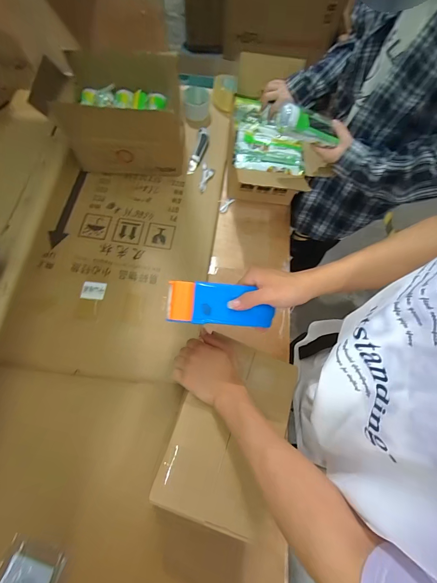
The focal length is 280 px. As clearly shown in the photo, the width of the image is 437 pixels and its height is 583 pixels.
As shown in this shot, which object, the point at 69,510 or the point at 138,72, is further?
the point at 138,72

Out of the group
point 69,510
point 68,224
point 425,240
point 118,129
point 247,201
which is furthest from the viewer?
point 247,201

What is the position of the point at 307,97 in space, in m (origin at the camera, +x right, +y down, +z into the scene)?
(0.227, -0.498, 0.732)

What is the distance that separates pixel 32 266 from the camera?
2.228ft

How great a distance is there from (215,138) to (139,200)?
37.1cm

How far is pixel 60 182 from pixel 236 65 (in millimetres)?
907

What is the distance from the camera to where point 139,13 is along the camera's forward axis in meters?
0.783

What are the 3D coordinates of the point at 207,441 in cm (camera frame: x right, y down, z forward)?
(-1.9, 25.7, 48.8)

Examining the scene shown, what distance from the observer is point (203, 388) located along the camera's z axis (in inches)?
17.80

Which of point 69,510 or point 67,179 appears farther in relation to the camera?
point 67,179

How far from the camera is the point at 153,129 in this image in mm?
645

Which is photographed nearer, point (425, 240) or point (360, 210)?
point (425, 240)

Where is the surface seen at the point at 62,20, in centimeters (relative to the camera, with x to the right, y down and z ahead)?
(-43.6, -75.5, 79.4)

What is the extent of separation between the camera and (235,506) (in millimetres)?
428

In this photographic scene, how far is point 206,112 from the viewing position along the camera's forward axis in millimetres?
887

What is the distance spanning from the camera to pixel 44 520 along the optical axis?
0.511 metres

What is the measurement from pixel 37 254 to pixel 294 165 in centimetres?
66.0

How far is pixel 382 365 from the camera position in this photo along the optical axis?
0.281 m

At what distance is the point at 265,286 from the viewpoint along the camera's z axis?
1.294 ft

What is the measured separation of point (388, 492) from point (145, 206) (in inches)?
28.48

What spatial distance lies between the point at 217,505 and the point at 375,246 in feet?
1.433

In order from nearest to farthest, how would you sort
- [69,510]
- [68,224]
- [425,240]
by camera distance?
[425,240] → [69,510] → [68,224]

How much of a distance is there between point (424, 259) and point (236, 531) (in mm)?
449
